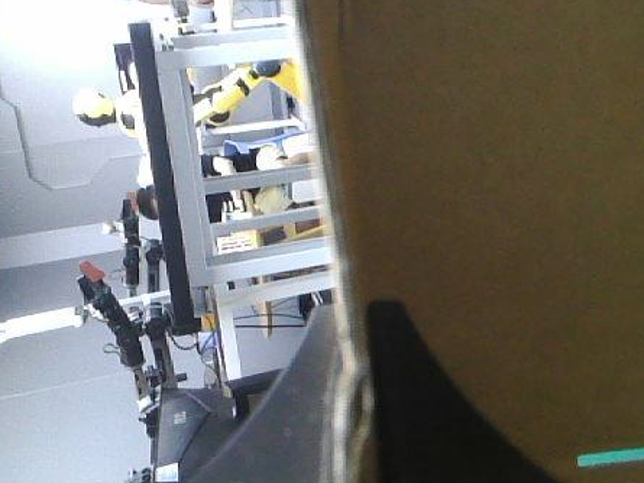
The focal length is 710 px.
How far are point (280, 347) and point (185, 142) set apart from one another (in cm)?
98.0

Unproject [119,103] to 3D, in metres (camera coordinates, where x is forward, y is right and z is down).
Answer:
(3.178, -0.897, -0.615)

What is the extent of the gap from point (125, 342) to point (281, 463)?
2.111m

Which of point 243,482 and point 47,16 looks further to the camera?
point 47,16

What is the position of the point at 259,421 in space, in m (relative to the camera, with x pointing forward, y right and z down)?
(0.085, -0.007, 0.020)

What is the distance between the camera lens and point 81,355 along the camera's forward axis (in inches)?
164.66

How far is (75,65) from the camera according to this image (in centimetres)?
453.8

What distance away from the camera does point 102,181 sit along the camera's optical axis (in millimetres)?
4908

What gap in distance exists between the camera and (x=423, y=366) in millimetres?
94

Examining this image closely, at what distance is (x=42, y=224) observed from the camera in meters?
4.972

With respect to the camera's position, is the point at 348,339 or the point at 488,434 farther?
the point at 348,339

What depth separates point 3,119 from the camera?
15.132 feet

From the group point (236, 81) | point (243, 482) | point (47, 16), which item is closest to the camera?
point (243, 482)

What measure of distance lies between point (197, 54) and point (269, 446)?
5.847ft

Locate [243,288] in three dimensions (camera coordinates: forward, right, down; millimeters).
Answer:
(2089, -223, 133)

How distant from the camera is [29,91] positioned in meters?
4.571

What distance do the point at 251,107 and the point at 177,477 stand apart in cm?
402.1

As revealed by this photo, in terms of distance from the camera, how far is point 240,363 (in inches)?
95.69

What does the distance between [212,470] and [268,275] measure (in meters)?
2.017

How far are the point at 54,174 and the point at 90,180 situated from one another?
227 mm

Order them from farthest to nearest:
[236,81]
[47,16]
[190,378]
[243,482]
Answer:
[47,16] > [236,81] > [190,378] > [243,482]

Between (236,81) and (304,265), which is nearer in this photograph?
(304,265)

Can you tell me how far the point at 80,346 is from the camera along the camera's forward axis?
4.253 m
